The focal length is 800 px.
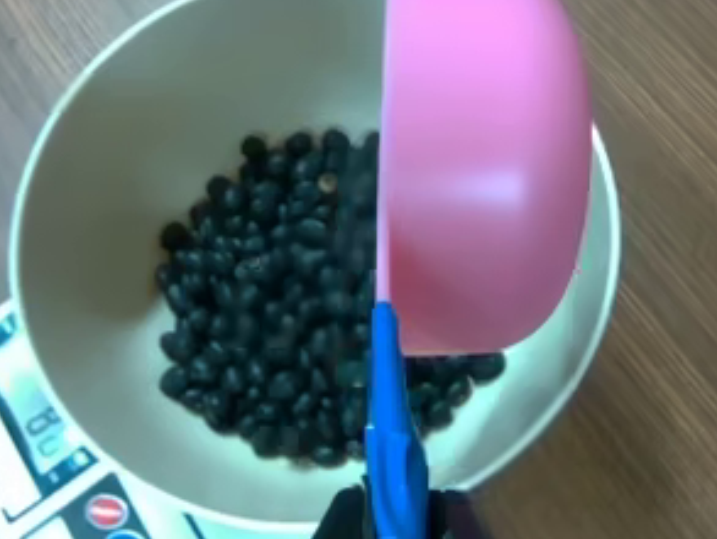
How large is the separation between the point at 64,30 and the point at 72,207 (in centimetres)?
16.5

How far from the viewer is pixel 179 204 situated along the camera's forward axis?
28.1 cm

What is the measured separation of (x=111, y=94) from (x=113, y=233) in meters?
0.044

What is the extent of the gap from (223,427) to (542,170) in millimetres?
165

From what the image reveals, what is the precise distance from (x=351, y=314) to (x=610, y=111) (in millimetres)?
156

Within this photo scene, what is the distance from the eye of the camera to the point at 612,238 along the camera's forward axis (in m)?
0.210

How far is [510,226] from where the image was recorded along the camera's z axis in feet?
0.413

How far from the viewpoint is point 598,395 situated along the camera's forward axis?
29.6 centimetres

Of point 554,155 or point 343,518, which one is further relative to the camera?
point 554,155

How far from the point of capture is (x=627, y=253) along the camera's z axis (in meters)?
0.313

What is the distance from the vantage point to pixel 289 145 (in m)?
0.293

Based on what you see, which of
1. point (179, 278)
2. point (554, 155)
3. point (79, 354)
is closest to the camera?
point (554, 155)

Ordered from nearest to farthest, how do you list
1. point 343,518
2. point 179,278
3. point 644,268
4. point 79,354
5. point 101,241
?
point 343,518
point 79,354
point 101,241
point 179,278
point 644,268

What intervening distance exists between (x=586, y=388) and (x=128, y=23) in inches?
10.18

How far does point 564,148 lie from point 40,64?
0.307 meters

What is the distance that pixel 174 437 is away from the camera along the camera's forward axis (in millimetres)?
242

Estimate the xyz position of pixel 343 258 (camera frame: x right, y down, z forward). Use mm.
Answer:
(-4, -4, 268)

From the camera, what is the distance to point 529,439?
0.195m

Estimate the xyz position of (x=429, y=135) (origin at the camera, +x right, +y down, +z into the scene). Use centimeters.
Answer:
(1.1, -2.1, 12.3)

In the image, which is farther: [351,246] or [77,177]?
[351,246]

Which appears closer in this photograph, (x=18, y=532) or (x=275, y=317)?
(x=275, y=317)

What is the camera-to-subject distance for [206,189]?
0.935 ft

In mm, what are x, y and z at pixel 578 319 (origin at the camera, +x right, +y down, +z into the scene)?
(61, 14, 217)
